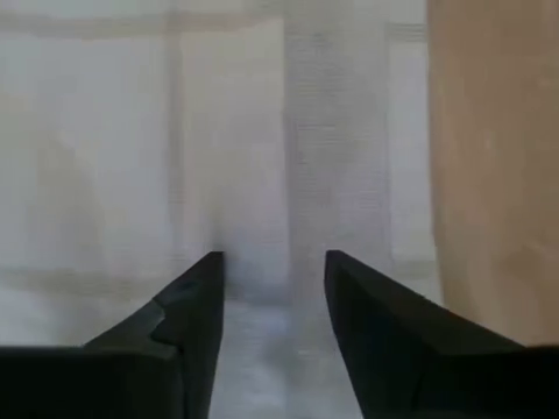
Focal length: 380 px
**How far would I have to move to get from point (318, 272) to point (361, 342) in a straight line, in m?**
0.05 meters

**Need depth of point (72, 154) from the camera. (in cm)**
13 centimeters

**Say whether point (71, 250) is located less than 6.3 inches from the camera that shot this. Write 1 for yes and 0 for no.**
1

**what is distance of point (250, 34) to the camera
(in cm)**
13 centimeters

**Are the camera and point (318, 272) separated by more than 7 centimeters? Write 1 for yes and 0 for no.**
1

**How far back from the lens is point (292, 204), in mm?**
130 millimeters

